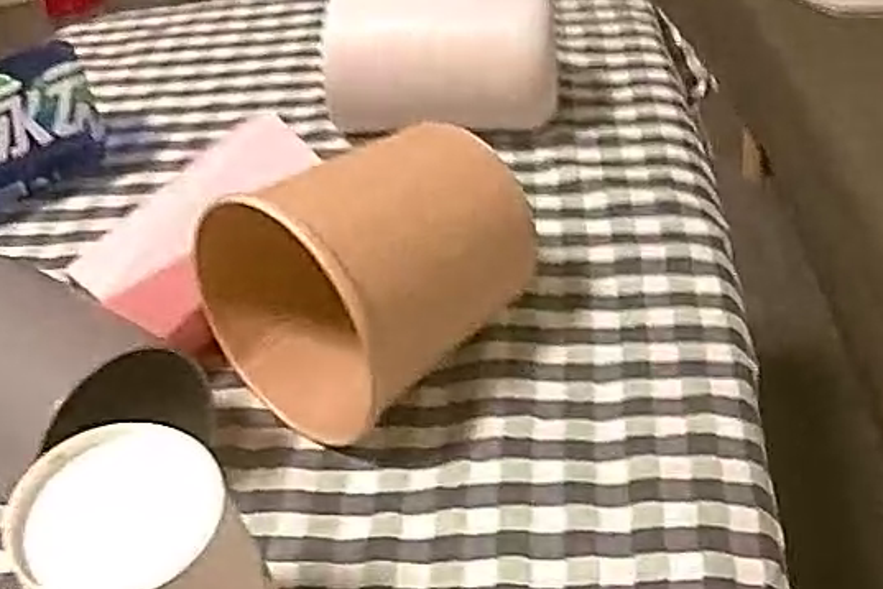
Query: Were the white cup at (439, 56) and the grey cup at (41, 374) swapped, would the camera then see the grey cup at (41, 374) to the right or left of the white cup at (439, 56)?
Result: Right.
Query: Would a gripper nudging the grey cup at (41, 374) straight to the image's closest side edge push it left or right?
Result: Left.
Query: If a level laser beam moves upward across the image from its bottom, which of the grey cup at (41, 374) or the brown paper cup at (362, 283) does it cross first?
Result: The grey cup.
